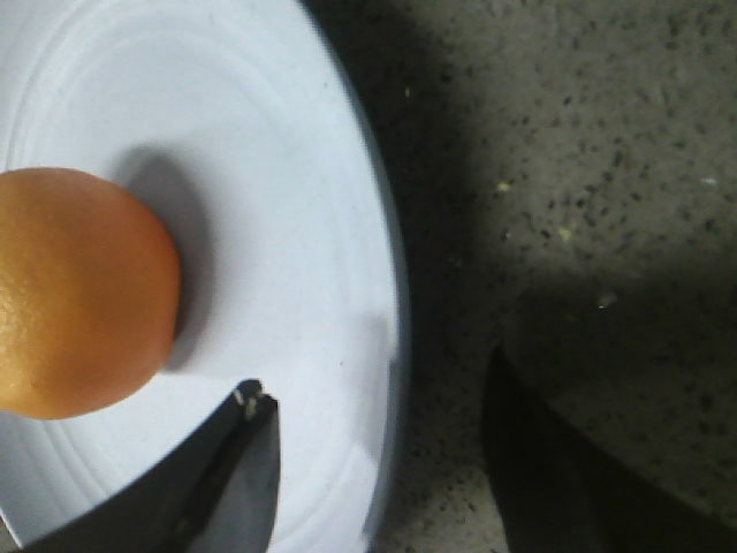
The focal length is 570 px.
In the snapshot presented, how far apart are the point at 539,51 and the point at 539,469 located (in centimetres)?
8.3

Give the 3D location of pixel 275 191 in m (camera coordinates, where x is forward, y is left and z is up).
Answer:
(0.160, 0.025, 0.020)

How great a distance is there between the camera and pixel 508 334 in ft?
0.42

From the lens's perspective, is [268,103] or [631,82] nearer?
[631,82]

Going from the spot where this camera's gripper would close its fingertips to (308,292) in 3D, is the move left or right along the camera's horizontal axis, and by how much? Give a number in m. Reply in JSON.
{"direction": "left", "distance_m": 0.019}

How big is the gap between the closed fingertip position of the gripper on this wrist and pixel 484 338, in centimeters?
3.2

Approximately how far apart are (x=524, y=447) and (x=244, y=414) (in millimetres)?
46

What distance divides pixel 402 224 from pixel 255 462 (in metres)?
0.07

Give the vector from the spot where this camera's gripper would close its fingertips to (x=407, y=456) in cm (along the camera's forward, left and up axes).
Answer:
(2.9, -0.8, -1.8)

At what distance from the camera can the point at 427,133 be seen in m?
0.13

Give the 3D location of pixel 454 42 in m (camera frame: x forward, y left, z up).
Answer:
(0.129, -0.020, 0.050)

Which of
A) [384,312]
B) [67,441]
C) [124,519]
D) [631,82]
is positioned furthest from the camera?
[67,441]

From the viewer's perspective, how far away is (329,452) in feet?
0.50

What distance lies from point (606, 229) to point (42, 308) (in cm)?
13.4

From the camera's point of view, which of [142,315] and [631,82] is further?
[142,315]

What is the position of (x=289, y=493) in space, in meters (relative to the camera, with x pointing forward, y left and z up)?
(0.164, 0.022, -0.066)

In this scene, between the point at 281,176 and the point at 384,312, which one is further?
the point at 281,176

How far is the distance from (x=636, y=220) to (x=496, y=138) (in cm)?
3.4

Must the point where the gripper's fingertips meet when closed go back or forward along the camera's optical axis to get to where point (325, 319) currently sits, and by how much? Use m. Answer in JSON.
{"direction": "forward", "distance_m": 0.036}

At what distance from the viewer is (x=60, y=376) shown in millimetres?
151

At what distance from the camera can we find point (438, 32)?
0.13 meters

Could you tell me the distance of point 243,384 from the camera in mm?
111

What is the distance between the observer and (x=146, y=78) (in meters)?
0.18

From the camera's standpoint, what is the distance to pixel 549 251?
121 millimetres

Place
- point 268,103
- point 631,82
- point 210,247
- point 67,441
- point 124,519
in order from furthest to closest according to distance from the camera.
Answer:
point 67,441 > point 210,247 > point 268,103 > point 631,82 > point 124,519

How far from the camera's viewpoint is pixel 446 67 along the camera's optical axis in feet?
0.43

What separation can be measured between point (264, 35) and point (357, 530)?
0.12 meters
